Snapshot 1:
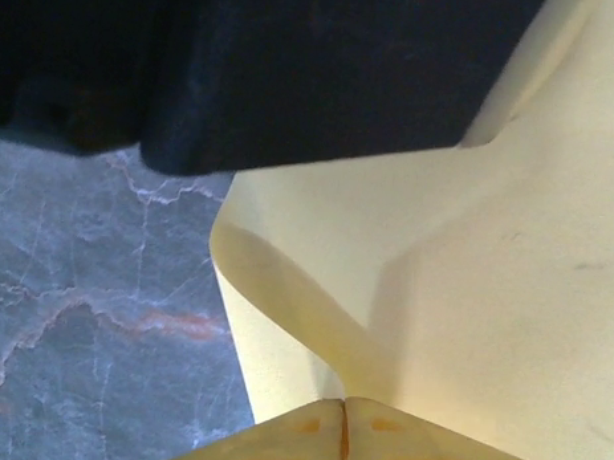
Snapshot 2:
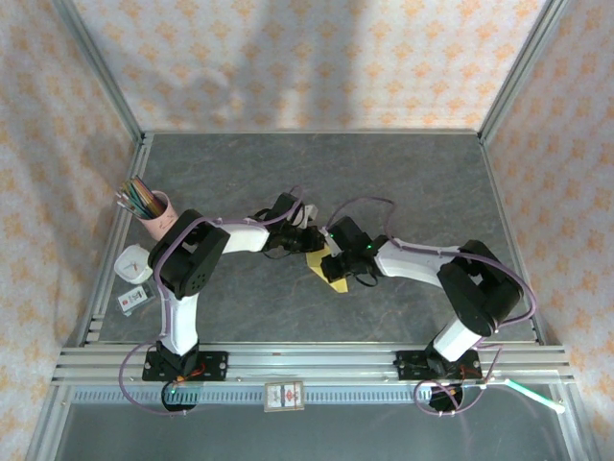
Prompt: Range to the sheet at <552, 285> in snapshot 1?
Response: Close to 9.1 cm.

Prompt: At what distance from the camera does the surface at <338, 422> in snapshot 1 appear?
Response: Depth: 7.9 cm.

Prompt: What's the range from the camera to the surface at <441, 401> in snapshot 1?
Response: Estimated at 8.8 cm.

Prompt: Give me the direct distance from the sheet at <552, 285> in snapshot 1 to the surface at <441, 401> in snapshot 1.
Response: I'd say 2.9 cm.

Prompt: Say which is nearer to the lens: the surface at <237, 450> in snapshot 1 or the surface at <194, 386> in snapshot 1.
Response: Going with the surface at <237, 450> in snapshot 1.

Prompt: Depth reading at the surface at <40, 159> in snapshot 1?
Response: Estimated at 13.7 cm.

